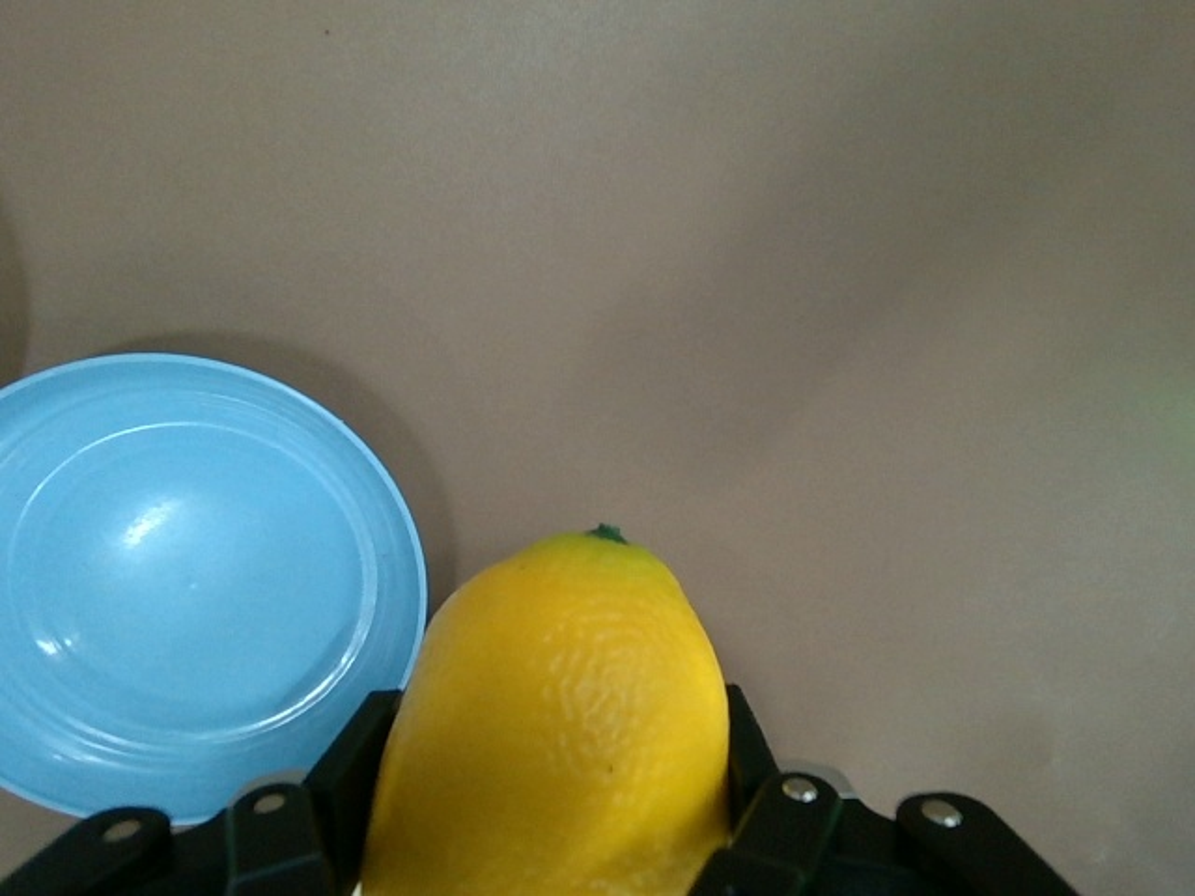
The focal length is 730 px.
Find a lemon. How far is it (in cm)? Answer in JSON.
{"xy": [553, 764], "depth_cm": 11.9}
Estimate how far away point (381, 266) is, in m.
0.298
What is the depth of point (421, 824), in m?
0.119
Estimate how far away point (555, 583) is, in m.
0.143
